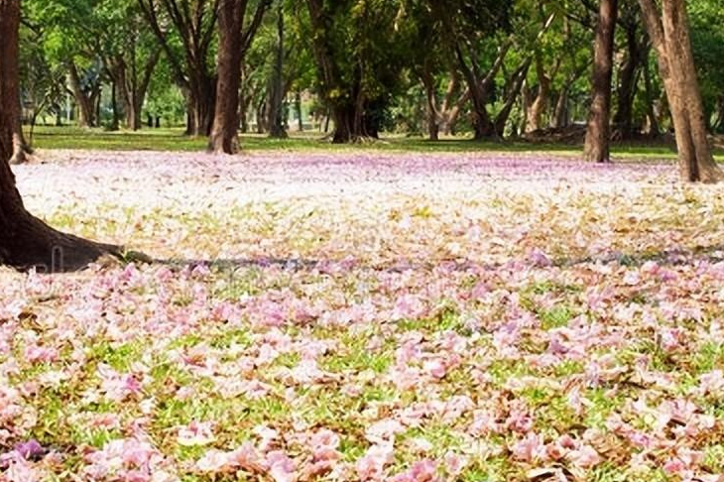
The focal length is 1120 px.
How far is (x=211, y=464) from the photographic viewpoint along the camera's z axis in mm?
3897

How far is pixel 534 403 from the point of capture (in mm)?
4737

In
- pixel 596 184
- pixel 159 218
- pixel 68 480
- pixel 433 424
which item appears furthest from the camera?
pixel 596 184

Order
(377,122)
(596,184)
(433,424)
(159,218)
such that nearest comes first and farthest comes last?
(433,424) → (159,218) → (596,184) → (377,122)

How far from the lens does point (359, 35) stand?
120ft

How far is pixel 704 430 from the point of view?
4.37 m

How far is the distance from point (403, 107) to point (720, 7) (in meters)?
31.2

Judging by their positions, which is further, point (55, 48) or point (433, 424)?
point (55, 48)

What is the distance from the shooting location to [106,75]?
216ft

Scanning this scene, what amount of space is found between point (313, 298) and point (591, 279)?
1.96 metres

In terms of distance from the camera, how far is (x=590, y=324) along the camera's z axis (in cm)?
619

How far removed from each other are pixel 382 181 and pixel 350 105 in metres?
21.6

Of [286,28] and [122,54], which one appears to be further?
[122,54]

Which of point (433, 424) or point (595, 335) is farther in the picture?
point (595, 335)

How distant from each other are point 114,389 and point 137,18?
2004 inches

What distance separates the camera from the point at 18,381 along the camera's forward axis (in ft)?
16.2

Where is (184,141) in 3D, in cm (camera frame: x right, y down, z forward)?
(-549, -309, 3461)

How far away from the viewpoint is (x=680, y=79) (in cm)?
1461

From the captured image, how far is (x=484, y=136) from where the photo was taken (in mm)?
41813

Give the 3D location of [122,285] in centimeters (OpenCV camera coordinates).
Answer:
(-156, 29, 722)

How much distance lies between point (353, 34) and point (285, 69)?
1962cm

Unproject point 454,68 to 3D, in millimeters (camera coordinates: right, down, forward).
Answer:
(3412, -6388, 42374)

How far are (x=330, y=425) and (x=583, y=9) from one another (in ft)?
128
